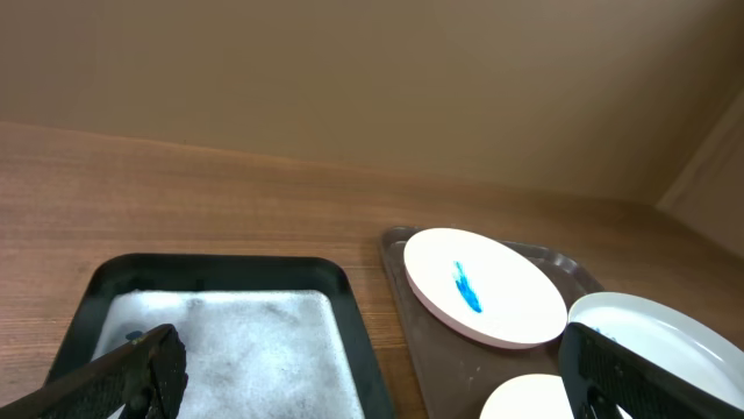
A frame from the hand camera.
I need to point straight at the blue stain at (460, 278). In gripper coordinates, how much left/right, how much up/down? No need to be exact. Right: 10 cm, down: 19 cm
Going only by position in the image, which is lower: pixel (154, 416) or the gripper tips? Pixel (154, 416)
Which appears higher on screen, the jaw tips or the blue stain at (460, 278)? The blue stain at (460, 278)
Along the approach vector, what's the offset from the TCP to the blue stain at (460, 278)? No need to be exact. 29 cm
